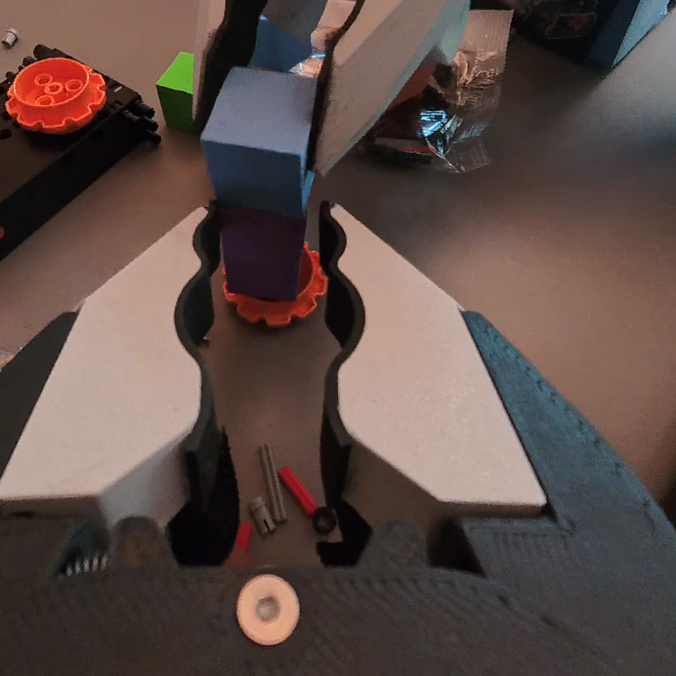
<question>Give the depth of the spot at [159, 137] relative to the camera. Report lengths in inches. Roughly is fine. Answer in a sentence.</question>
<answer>The spot at [159, 137] sits 8 inches from the camera.</answer>
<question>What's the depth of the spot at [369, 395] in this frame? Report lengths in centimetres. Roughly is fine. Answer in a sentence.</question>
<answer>The spot at [369, 395] appears at a camera distance of 8 centimetres.</answer>
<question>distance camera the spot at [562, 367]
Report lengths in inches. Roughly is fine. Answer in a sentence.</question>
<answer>The spot at [562, 367] sits 8 inches from the camera.</answer>
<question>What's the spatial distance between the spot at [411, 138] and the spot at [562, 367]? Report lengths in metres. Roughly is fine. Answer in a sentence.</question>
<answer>The spot at [411, 138] and the spot at [562, 367] sit about 0.11 metres from each other.</answer>
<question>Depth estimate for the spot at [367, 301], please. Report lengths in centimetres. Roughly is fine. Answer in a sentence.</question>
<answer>Measured from the camera, the spot at [367, 301] is 10 centimetres away.</answer>
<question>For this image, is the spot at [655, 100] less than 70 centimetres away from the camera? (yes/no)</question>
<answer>Yes</answer>
